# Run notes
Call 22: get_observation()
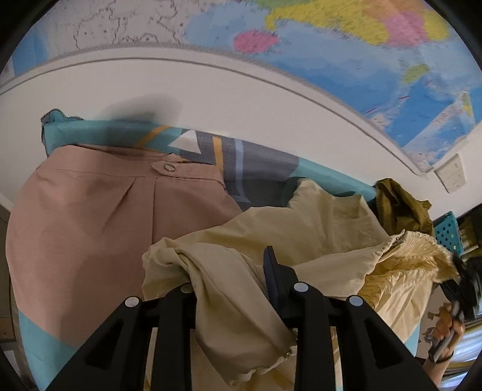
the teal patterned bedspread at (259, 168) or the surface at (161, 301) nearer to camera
surface at (161, 301)
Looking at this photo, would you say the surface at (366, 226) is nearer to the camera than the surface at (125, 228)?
no
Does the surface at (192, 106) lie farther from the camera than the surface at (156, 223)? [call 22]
yes
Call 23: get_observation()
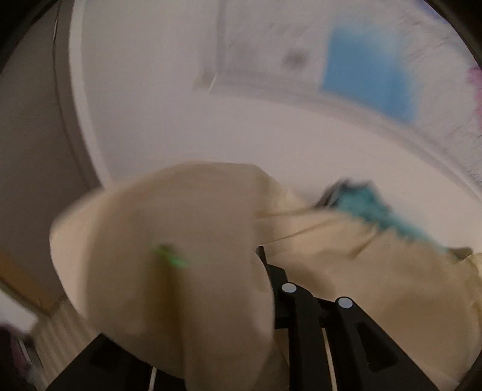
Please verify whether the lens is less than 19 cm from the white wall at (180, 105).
no
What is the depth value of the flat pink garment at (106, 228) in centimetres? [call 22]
13.6
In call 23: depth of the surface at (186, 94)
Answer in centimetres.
26.0
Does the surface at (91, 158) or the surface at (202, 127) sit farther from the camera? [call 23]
surface at (91, 158)
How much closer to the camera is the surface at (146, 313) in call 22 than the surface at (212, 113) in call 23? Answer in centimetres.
19.5
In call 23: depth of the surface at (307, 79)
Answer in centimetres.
16.4
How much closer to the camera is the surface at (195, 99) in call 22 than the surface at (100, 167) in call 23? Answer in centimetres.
48.7
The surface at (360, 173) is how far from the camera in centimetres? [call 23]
19.5
